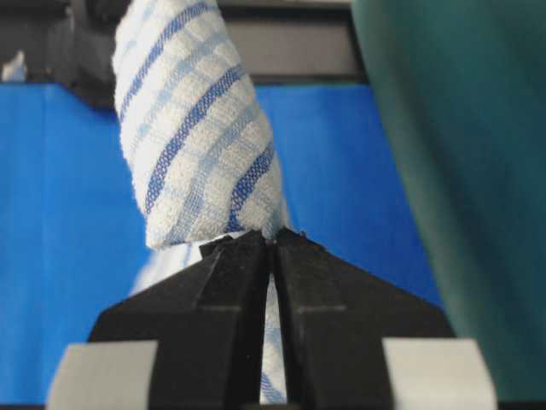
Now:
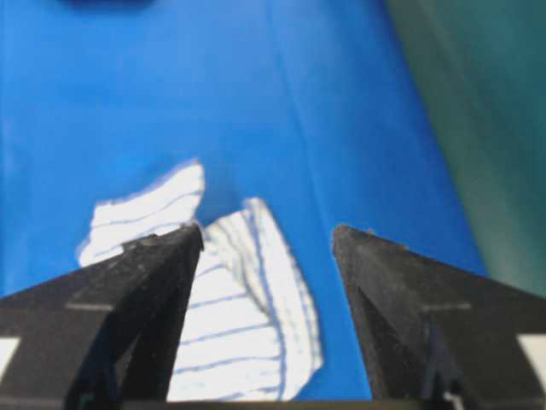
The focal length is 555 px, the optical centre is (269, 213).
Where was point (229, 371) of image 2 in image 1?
out of view
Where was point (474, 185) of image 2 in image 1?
[439, 262]
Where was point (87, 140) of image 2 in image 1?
[103, 227]
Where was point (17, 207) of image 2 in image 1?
[43, 287]
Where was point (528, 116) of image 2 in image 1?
[479, 207]
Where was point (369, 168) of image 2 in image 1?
[348, 246]
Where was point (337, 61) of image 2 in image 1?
[320, 149]
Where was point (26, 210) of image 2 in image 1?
[51, 290]
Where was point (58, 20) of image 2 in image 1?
[79, 121]
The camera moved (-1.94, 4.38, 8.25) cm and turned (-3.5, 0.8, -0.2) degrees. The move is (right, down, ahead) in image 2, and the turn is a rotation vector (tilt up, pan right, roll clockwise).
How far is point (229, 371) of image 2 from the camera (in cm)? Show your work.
In image 1: out of view, so can't triangulate
Depth by eye ≈ 43.1 cm
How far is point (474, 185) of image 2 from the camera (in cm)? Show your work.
In image 1: (439, 262)
Lens distortion: small
Corrected for the turn = (439, 262) rotated by (3.5, -0.8, 0.2) degrees = (430, 228)
Shift in x = 430 − 474 = -44 px
Pixels from centre = 430 − 269 = 161 px
Depth = (focal length × move right − pixels from centre × move ahead) / shift = (555 × (-1.94) − 161 × 8.25) / (-44) = (-1076.7 − 1328.25) / (-44) = -2404.95 / (-44) = 54.7 cm
